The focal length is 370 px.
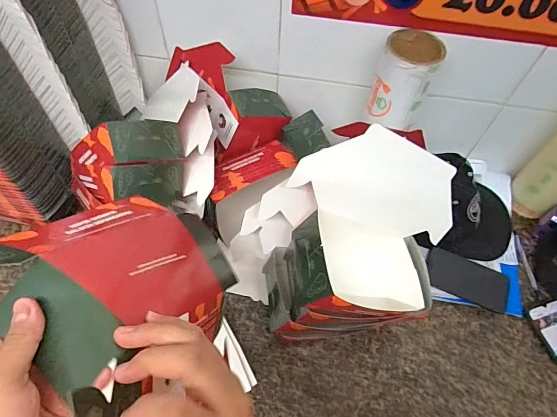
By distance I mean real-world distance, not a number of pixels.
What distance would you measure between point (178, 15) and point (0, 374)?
0.574 metres

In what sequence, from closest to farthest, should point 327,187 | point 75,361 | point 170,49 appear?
point 75,361, point 327,187, point 170,49

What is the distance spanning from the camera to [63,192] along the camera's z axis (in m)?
0.660

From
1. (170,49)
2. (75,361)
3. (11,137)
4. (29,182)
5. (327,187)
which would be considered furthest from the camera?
(170,49)

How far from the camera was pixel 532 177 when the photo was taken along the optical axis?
2.285ft

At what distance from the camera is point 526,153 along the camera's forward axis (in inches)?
27.42

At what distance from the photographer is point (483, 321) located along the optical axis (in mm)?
635

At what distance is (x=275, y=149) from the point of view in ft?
2.228

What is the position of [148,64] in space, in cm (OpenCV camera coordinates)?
(-24.1, -26.6, 68.1)

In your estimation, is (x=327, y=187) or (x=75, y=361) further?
(x=327, y=187)

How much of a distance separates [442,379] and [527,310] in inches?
8.16

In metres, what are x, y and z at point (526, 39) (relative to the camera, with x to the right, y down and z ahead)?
(0.364, -0.249, 0.543)

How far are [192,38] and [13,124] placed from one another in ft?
1.033

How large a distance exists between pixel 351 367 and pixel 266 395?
0.465ft

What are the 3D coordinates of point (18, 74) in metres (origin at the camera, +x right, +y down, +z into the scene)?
(-0.369, -0.191, 0.524)

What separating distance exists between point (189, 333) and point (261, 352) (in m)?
0.370

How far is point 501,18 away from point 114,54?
2.038ft

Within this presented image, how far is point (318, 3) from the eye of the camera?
0.547 m

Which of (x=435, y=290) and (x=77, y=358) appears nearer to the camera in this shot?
(x=77, y=358)

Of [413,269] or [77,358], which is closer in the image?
[77,358]

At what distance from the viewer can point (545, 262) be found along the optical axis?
2.280 ft

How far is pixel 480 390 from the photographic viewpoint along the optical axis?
584 mm

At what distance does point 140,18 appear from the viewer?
614 millimetres
